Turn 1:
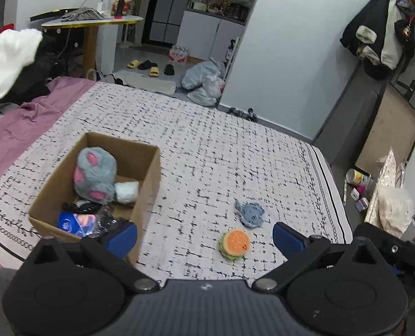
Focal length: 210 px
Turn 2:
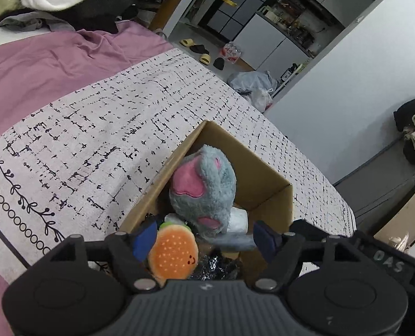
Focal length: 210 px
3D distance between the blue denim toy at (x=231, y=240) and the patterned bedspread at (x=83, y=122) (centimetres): 26
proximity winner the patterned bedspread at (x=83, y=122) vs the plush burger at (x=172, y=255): plush burger
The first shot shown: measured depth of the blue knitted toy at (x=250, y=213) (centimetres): 42
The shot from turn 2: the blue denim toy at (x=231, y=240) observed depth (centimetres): 22
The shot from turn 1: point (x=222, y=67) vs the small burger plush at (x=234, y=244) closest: small burger plush at (x=234, y=244)
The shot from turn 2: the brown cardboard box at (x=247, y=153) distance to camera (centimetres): 28
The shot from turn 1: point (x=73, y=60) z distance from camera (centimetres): 117
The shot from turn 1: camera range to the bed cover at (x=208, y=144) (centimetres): 58
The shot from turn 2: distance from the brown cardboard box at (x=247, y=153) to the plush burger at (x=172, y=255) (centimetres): 17
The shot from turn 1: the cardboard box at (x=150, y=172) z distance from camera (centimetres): 31
